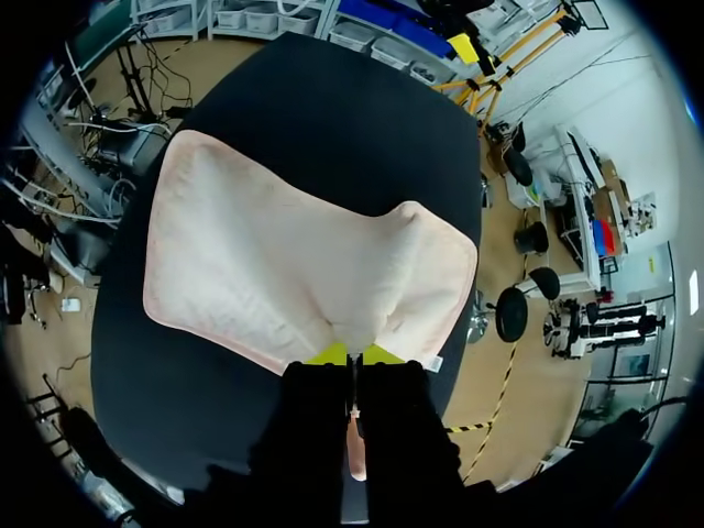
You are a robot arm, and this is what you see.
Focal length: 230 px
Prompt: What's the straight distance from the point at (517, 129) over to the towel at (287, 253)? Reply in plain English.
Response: The actual distance between the point at (517, 129) and the towel at (287, 253) is close to 1537mm.

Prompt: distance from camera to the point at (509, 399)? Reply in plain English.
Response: The estimated depth of the point at (509, 399) from the camera is 1441mm.

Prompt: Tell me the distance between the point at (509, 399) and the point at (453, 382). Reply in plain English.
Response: Straight-line distance, the point at (509, 399) to the point at (453, 382): 1854mm.

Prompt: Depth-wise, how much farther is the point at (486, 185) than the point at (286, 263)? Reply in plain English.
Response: Subtracting the depth of the point at (286, 263) from that of the point at (486, 185) gives 1330mm.

